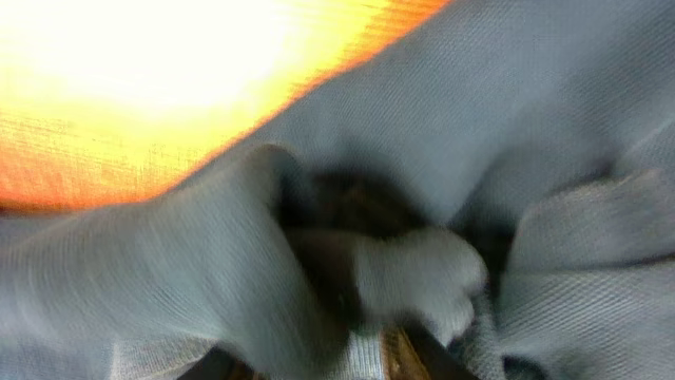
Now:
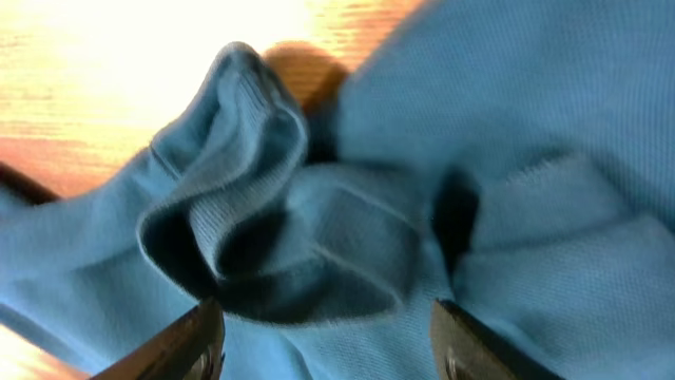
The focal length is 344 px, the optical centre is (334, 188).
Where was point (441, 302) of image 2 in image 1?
on the gripper
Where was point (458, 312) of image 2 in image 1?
on the gripper
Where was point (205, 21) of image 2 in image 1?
out of view
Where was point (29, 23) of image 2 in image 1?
out of view
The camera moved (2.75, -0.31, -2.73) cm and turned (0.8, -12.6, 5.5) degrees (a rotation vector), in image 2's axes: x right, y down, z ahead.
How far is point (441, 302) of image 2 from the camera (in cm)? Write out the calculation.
In image 1: it moves with the camera, so can't triangulate
Estimated depth ≈ 8.9 cm
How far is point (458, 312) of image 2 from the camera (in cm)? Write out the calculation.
In image 1: it moves with the camera, so can't triangulate
Estimated depth ≈ 8.1 cm
